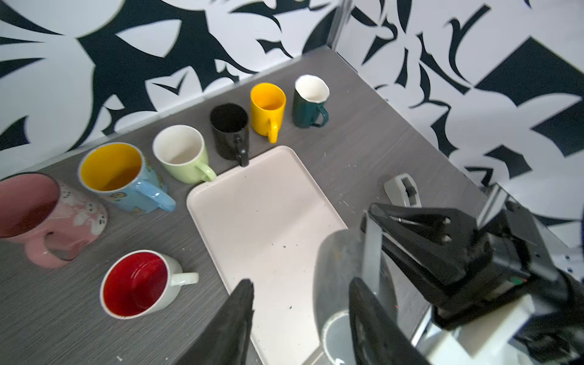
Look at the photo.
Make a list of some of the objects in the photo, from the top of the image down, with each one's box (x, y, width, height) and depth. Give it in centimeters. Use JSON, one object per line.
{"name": "dark green mug", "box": [292, 75, 38, 53], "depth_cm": 53.0}
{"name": "yellow mug", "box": [250, 83, 36, 61], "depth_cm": 51.9}
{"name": "black mug", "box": [210, 103, 39, 64], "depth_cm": 47.1}
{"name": "light green mug", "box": [152, 125, 65, 59], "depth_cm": 41.8}
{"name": "white tray", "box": [186, 146, 160, 219], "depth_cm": 44.7}

